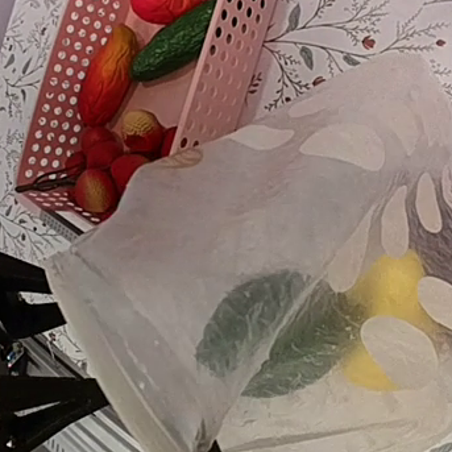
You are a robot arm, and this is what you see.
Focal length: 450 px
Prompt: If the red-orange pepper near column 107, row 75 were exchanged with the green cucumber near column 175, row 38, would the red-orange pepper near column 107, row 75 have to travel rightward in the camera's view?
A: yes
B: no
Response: A: yes

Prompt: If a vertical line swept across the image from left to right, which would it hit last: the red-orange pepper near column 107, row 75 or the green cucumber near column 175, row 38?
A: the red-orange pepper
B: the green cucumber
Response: B: the green cucumber

